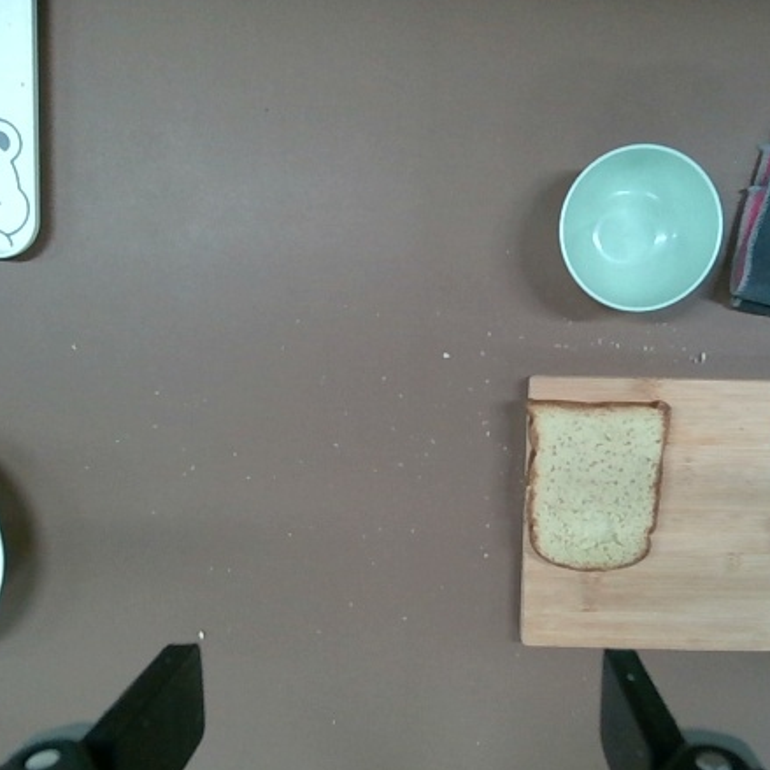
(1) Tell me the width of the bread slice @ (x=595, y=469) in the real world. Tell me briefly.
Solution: The bread slice @ (x=595, y=469) measures 10.7 cm across.
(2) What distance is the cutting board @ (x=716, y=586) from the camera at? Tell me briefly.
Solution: The depth of the cutting board @ (x=716, y=586) is 58.4 cm.
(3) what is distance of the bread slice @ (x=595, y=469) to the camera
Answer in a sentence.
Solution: The image puts the bread slice @ (x=595, y=469) at a depth of 55.2 cm.
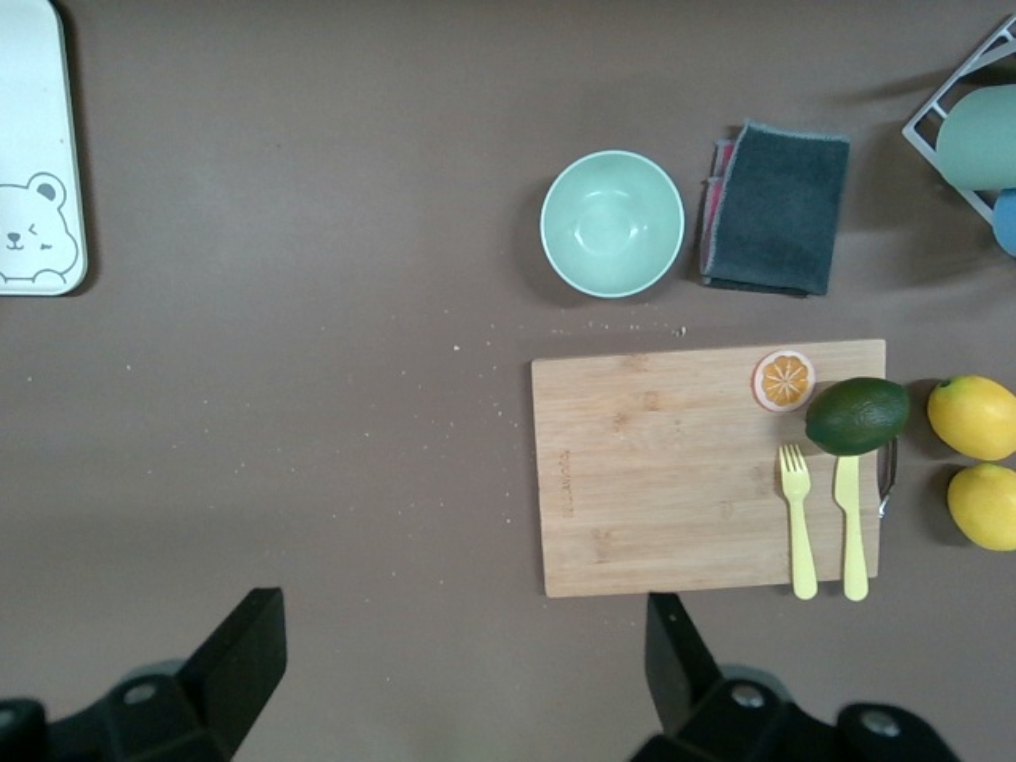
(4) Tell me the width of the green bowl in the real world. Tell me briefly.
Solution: The green bowl measures 12.0 cm across.
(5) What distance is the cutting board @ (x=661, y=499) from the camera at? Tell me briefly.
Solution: The depth of the cutting board @ (x=661, y=499) is 58.9 cm.
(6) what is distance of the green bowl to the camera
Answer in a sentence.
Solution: The image puts the green bowl at a depth of 55.0 cm.
